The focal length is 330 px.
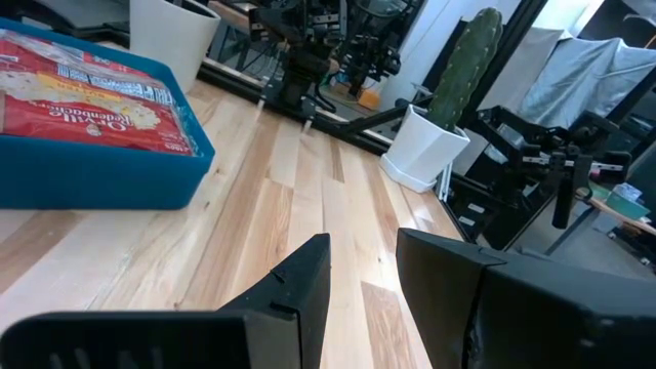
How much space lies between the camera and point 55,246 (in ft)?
0.798

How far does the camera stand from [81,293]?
8.72 inches

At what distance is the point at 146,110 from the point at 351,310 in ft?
0.948

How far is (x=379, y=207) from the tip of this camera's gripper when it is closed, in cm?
49.6

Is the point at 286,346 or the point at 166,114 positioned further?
the point at 166,114

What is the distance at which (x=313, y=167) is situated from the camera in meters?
0.617

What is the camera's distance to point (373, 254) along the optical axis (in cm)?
44.6

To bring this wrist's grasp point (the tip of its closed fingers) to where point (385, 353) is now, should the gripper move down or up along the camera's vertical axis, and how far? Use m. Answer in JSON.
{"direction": "down", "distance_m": 0.132}

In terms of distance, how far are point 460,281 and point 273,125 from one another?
0.669 meters

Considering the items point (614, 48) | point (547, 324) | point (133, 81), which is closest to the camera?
point (547, 324)

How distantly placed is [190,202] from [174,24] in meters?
0.306

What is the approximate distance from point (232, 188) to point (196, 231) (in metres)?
0.113

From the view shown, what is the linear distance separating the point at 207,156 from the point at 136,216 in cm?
8.5

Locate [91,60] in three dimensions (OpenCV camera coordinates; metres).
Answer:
(-0.270, -0.143, 0.370)

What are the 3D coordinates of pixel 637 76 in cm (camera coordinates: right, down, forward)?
(187.9, -68.2, 201.7)

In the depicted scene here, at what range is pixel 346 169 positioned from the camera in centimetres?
68.1

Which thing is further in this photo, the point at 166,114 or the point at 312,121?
the point at 312,121

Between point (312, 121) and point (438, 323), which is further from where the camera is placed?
point (312, 121)

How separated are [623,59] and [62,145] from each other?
114.37 inches

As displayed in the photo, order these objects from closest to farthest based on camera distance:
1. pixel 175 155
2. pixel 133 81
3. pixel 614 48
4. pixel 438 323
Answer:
pixel 438 323 < pixel 175 155 < pixel 133 81 < pixel 614 48

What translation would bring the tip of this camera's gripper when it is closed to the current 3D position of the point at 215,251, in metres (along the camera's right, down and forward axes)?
(-0.120, 0.042, 0.207)

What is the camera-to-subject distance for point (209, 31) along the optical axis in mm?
544

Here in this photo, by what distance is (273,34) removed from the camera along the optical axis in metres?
0.516

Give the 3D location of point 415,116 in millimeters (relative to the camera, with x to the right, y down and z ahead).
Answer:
(171, -143, 668)

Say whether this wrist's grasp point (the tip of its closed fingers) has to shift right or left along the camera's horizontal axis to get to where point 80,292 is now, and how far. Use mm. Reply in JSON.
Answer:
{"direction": "left", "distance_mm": 179}

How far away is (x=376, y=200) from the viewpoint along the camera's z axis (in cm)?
62.3

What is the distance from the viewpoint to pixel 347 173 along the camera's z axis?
2.192 feet
